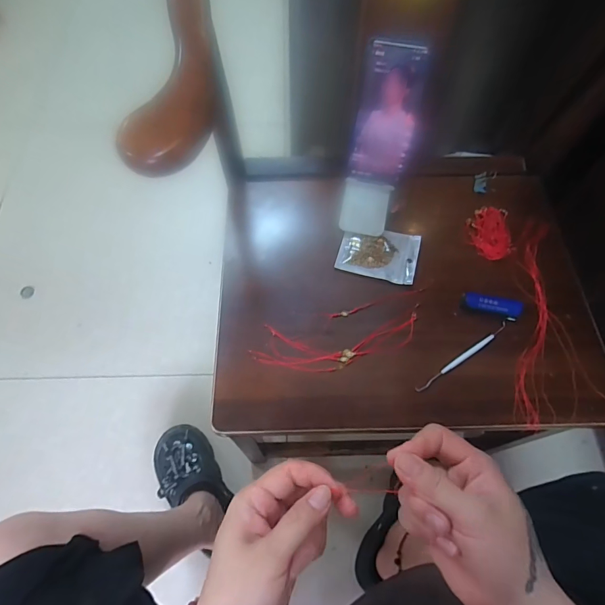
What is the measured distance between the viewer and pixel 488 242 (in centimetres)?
54.6

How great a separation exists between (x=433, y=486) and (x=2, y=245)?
1175mm

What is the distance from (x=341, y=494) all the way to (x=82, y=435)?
0.73 m

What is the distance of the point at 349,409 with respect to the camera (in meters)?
0.45

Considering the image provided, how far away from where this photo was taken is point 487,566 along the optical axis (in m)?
0.24

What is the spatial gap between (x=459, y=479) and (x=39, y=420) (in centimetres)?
88.3

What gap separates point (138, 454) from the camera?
0.79 metres

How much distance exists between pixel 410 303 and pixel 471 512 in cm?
29.9

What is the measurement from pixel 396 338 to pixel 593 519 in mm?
254

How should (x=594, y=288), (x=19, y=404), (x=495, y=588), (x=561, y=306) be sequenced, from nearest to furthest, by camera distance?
(x=495, y=588) → (x=561, y=306) → (x=594, y=288) → (x=19, y=404)

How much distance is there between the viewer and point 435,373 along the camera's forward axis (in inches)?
18.49

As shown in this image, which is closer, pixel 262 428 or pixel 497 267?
pixel 262 428

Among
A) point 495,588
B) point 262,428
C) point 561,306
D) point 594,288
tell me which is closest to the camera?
point 495,588

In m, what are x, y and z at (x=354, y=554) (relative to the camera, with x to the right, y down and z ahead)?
(0.097, 0.474, 0.739)

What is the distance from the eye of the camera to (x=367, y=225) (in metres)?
0.55

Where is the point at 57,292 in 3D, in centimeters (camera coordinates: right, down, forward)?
(-60.8, -2.4, 97.2)

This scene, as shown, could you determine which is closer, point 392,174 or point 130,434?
point 392,174

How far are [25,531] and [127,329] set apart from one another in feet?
1.93

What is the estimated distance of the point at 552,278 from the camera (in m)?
0.52

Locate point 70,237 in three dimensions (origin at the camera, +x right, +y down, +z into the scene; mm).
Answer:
(-603, -168, 1016)

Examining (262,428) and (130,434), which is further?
(130,434)

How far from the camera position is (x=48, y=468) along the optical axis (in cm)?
79.2

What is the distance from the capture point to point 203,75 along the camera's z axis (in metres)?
0.33
